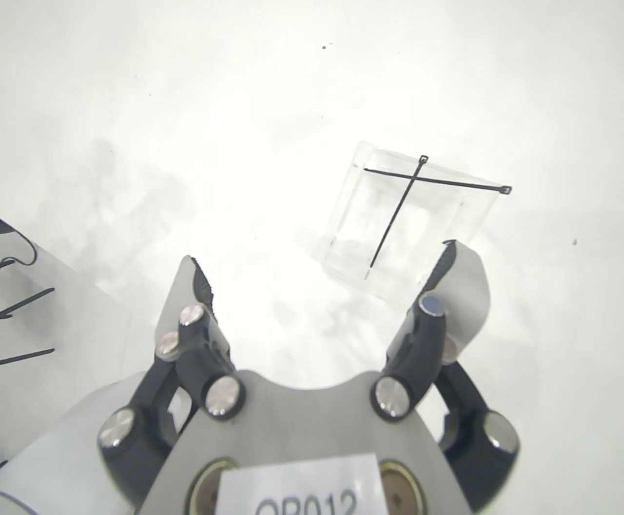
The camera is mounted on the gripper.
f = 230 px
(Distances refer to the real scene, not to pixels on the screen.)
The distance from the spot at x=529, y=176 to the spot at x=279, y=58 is 0.222 m.
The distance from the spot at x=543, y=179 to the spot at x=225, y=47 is 0.288 m.
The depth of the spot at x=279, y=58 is 0.194 m.
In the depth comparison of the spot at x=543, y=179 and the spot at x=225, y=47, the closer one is the spot at x=543, y=179.
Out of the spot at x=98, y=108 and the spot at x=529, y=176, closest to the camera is the spot at x=529, y=176.
